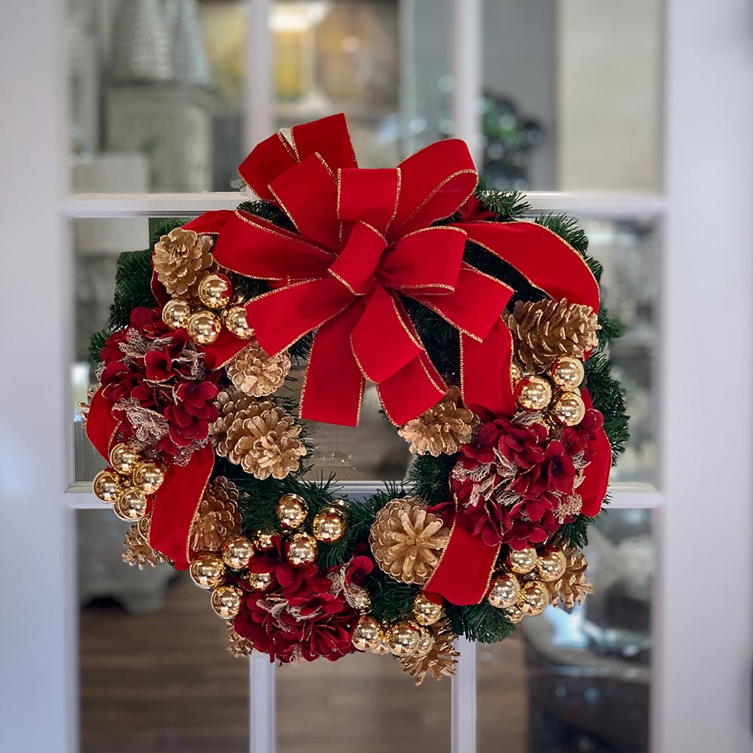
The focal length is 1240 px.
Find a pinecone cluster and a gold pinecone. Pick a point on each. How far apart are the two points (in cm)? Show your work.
Pinecone cluster: at (257, 435), depth ≈ 134.1 cm
Gold pinecone: at (552, 331), depth ≈ 133.4 cm
Gap in the image plane ≈ 33.9 cm
Depth gap = 134.1 - 133.4 = 0.7 cm
Straight-line distance = sqrt(gap in the image plane^2 + depth gap^2) = sqrt(33.9^2 + 0.7^2) = 33.9 cm
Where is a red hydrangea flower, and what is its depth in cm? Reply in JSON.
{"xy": [298, 612], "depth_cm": 135.4}
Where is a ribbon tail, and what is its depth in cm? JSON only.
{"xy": [333, 374], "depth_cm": 133.1}
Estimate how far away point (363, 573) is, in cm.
137.8
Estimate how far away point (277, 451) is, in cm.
133.6
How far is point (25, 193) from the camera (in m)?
1.643
